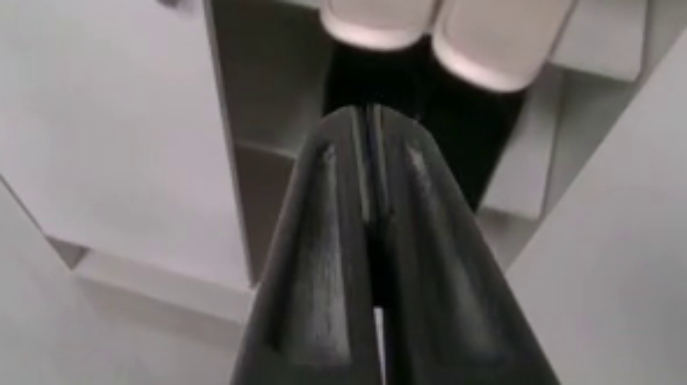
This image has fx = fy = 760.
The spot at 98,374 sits 41.0 in from the camera.
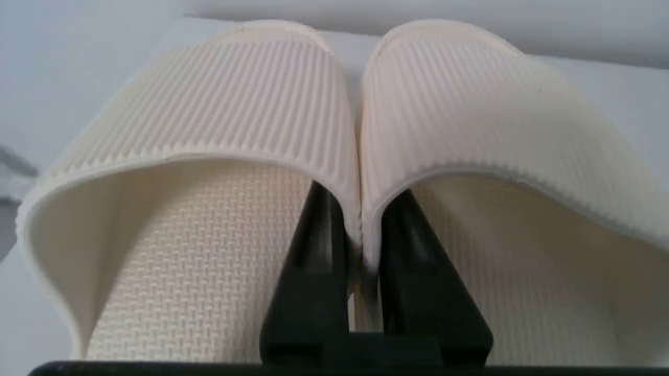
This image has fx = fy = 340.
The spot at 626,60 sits 10.2 in from the camera.
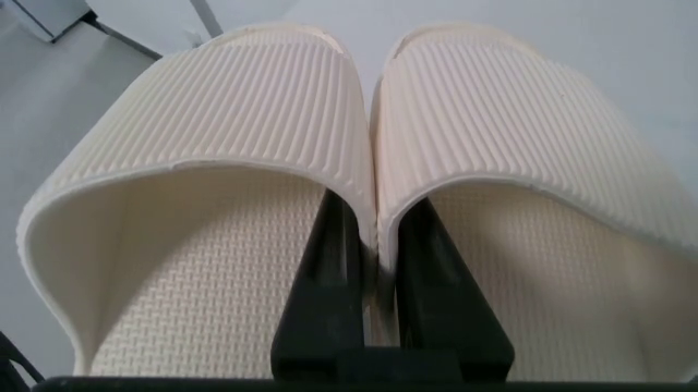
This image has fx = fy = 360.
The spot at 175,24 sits 46.3 in from the camera.
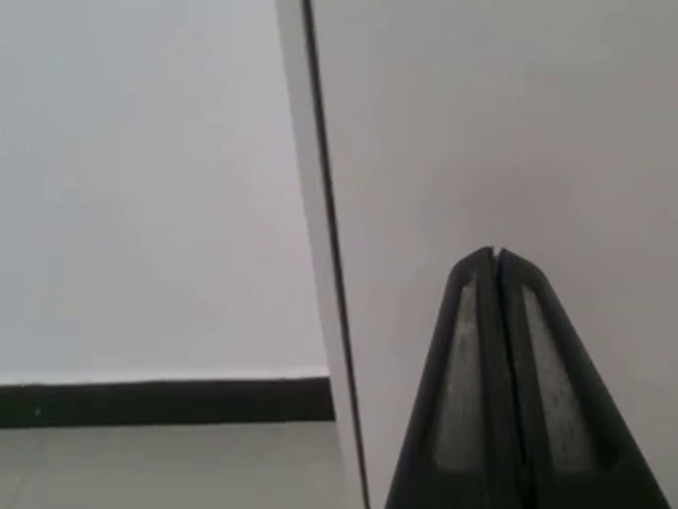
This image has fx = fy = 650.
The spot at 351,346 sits 14.3 in from the camera.
